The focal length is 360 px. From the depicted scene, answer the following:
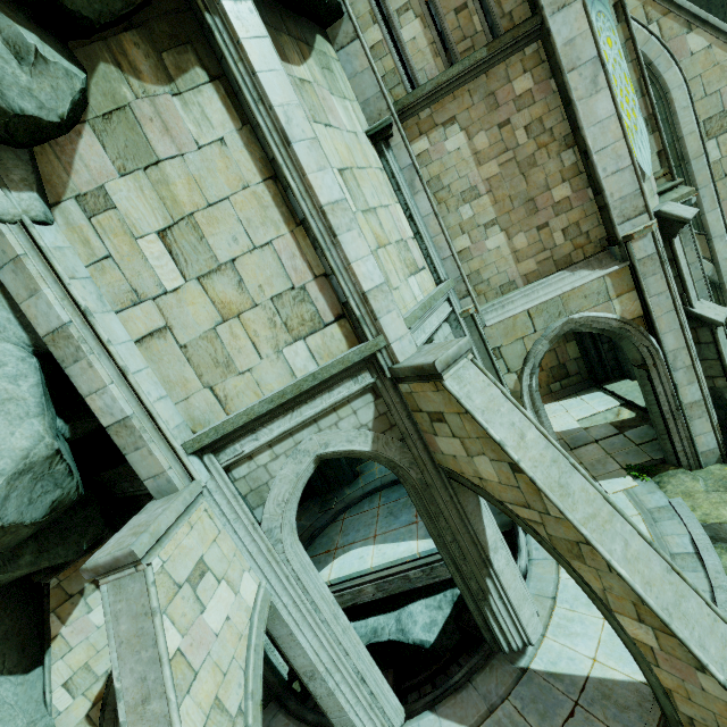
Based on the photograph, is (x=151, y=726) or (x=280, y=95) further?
(x=280, y=95)

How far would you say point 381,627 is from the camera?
38.6 ft

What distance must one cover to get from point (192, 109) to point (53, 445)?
514cm

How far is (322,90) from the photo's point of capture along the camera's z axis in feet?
22.9

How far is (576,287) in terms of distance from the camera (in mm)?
8648

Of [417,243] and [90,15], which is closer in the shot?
[90,15]

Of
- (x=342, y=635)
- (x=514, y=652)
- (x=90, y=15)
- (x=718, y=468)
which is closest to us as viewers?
(x=90, y=15)

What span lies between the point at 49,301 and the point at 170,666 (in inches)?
183

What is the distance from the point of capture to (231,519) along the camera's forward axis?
5.81 meters

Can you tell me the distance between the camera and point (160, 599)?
4277mm

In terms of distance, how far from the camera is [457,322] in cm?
904

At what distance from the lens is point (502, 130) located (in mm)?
8430

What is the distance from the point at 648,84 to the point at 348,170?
7.53 metres

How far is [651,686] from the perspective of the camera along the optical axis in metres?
5.38

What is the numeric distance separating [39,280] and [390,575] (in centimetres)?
1123

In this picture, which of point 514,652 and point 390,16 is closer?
point 514,652

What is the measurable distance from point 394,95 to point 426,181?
2.01 meters

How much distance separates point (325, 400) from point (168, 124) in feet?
15.4

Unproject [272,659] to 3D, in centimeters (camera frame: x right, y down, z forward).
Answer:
(-233, 753, 925)

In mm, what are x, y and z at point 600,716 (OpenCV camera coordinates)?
(3927, 5848, 6027)

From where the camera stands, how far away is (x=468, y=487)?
6289 millimetres

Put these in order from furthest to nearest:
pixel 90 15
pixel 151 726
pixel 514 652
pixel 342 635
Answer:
pixel 514 652 > pixel 342 635 > pixel 90 15 > pixel 151 726

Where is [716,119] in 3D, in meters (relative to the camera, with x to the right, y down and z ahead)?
(11.40, -7.88, 11.75)
